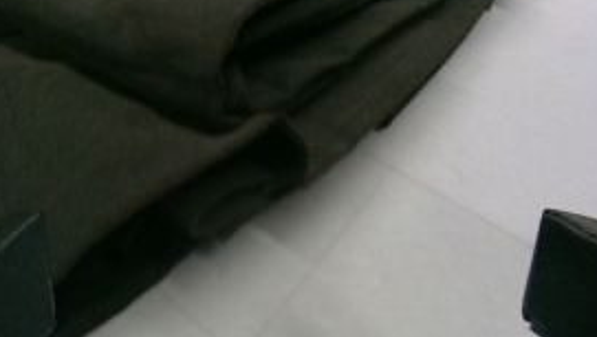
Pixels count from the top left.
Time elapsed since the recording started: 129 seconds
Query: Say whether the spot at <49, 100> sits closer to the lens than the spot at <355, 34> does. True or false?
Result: true
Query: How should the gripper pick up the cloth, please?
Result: Gently pinch a raised fold of the cloth and lift it slowly.
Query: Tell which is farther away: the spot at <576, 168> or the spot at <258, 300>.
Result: spot at <576, 168>
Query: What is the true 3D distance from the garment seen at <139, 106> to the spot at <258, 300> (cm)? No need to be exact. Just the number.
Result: 8
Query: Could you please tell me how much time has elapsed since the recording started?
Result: 129 seconds have elapsed since the recording started.
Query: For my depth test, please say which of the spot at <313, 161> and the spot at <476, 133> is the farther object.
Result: spot at <476, 133>
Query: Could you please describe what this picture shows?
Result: A dark, rumpled piece of fabric lies on a pale surface marked with faint lines, with the dark tips of a gripper visible at the left and right edges.
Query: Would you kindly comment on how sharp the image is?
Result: The image is rather soft and blurry, with little fine detail.
